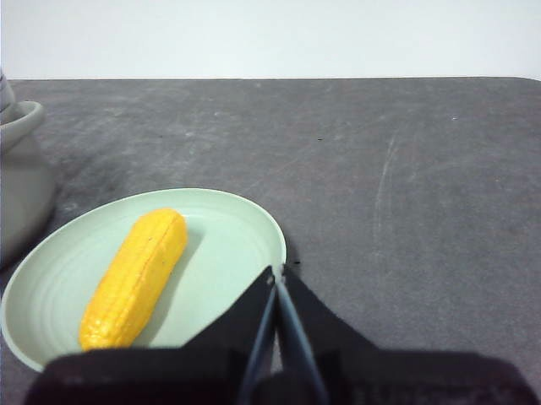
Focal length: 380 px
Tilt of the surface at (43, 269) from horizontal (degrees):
45
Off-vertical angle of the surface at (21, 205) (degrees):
5
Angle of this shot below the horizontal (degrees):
33
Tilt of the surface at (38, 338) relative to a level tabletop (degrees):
41
